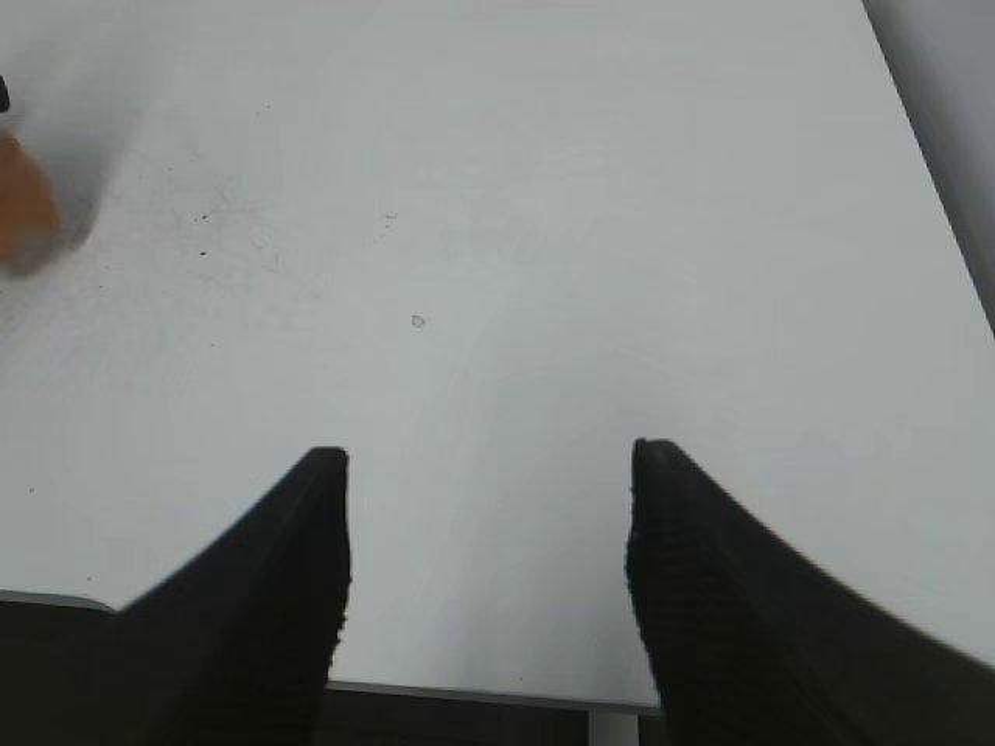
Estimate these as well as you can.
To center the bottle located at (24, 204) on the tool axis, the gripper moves 24 centimetres to the left and 3 centimetres down.
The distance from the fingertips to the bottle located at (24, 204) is 40 centimetres.
